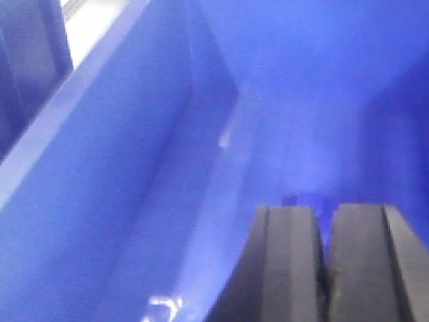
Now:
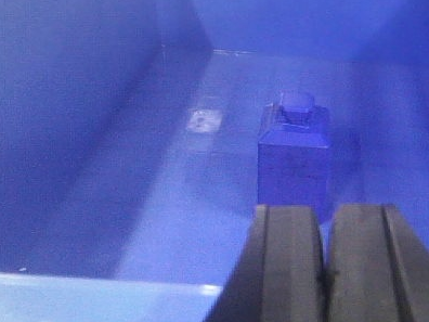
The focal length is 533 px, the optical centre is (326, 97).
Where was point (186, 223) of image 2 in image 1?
[216, 286]
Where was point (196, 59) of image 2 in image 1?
[224, 105]
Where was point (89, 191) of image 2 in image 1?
[138, 251]
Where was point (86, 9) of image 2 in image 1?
[135, 100]
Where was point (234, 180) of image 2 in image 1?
hidden
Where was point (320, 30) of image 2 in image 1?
[333, 84]
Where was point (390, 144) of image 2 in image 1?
hidden
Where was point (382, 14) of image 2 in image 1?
[390, 74]
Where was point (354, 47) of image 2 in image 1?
[364, 98]
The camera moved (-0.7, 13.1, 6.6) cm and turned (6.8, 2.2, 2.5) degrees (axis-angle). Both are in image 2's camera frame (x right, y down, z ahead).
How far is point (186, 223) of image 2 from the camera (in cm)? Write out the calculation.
Match in image 1: (216, 286)
Lens distortion: small
With the camera's turn undone = (216, 286) rotated by (-6.8, -2.2, -2.5) degrees = (198, 368)
Disparity in y = 368 - 223 = 145 px
Pixels from centre = 368 - 97 = 271 px
Depth = (focal length * move down - pixels from centre * move ahead) / disparity = (533 * 13.1 - 271 * 6.6) / 145 = (6982.3 - 1788.6) / 145 = 5193.7 / 145 = 35.8 cm
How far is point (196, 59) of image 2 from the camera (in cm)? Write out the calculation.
Match in image 1: (224, 105)
Lens distortion: small
With the camera's turn undone = (224, 105) rotated by (-6.8, -2.2, -2.5) degrees = (203, 174)
Disparity in y = 174 - 59 = 115 px
Pixels from centre = 174 - 97 = 77 px
Depth = (focal length * move down - pixels from centre * move ahead) / disparity = (533 * 13.1 - 77 * 6.6) / 115 = (6982.3 - 508.2) / 115 = 6474.1 / 115 = 56.3 cm
